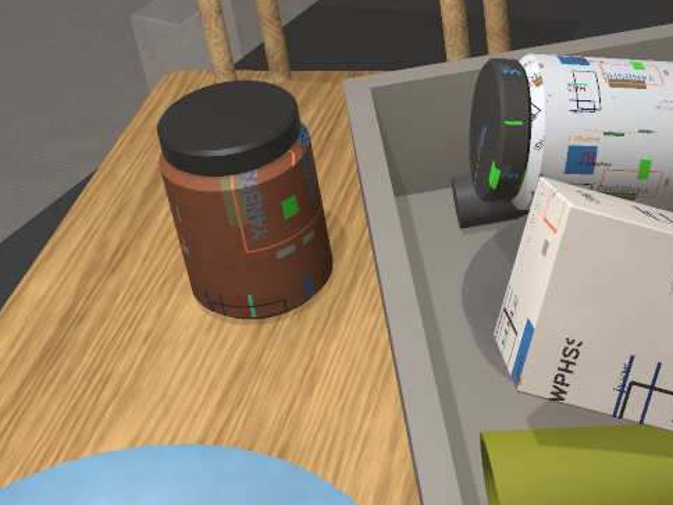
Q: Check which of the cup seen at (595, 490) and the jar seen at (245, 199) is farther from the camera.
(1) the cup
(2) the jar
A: (2) the jar
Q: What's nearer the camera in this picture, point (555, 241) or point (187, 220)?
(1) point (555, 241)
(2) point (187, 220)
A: (1) point (555, 241)
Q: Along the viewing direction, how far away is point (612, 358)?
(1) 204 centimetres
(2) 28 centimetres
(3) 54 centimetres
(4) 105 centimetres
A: (3) 54 centimetres
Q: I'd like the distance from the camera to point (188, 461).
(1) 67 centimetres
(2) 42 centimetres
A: (1) 67 centimetres
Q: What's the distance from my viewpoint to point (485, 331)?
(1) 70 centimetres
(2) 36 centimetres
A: (1) 70 centimetres
